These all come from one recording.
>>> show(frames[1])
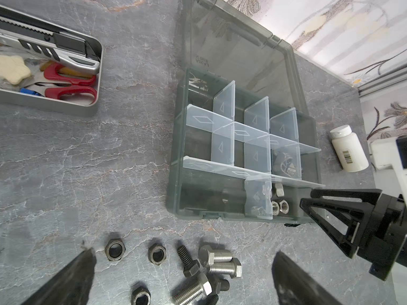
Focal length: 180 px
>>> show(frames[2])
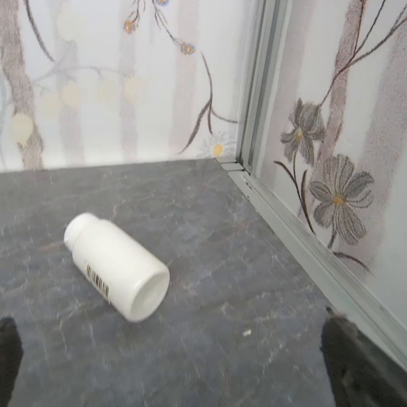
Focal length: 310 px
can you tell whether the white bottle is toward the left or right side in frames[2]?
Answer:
left
